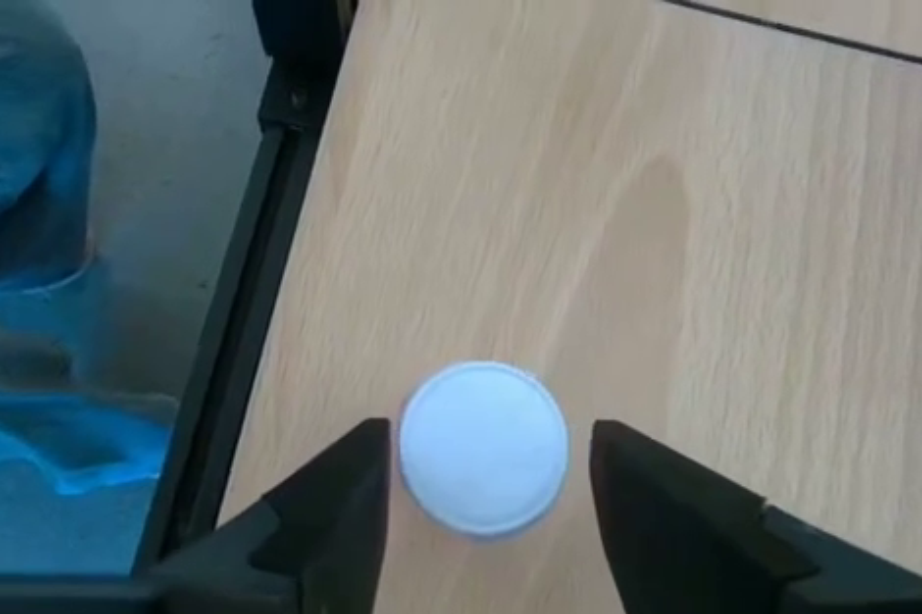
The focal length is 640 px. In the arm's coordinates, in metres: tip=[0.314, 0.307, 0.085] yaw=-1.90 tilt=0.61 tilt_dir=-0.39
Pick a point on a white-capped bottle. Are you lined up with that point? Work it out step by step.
White-capped bottle: at (483, 448)
Going straight down, the gripper lands at: (493, 463)
Offset right in the image ~ -0.004 m
Offset up in the image ~ 0.001 m
Image right, in the arm's axes = (cos(yaw), sin(yaw)) = (cos(-1.90), sin(-1.90)) = (-0.323, -0.946)
Image up, in the arm's axes = (-sin(yaw), cos(yaw)) = (0.946, -0.323)
Move = offset right * image right + offset up * image up = -0.004 * (-0.323, -0.946) + 0.001 * (0.946, -0.323) = (0.002, 0.003) m
Target = tip + move = (0.314, 0.307) + (0.002, 0.003) = (0.316, 0.310) m
Distance to move = sqrt(0.002**2 + 0.003**2) = 0.004 m
Lined up (within 0.02 m)? 0.004 < 0.02, so yes
